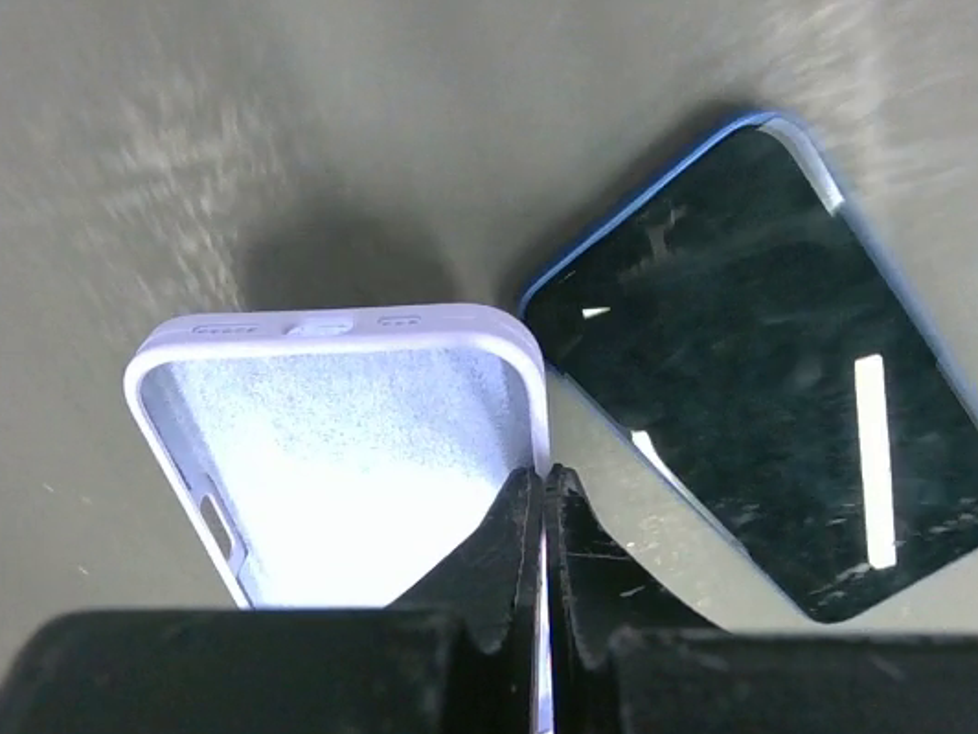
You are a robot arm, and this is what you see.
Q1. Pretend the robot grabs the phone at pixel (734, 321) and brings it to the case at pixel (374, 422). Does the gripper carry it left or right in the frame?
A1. left

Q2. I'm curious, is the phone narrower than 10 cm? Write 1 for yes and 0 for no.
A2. 1

